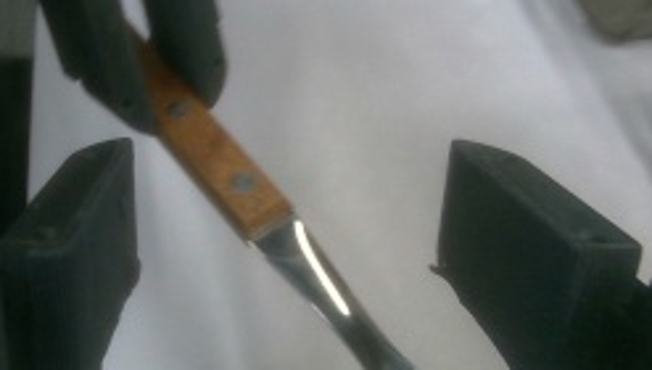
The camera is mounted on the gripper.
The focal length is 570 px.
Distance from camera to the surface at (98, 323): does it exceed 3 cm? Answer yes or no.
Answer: Yes.
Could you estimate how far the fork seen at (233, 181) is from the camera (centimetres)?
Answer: 13 cm or so.
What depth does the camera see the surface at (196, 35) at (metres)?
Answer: Estimated at 0.14 m.
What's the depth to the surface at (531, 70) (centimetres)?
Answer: It's about 25 cm away.
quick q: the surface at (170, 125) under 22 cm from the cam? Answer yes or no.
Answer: Yes.
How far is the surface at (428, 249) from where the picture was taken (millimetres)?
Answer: It's roughly 201 mm from the lens.
